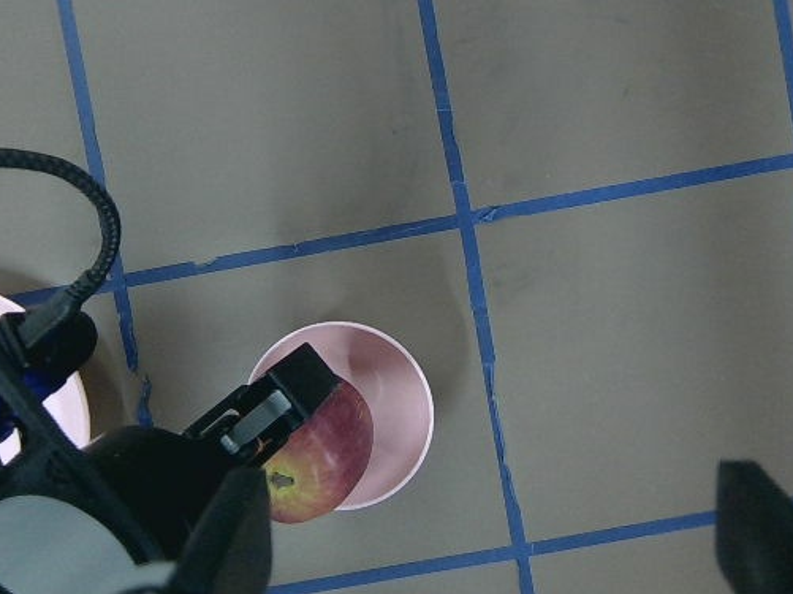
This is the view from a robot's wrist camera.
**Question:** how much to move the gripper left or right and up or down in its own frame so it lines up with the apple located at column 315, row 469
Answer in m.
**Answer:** left 0.078, down 0.104

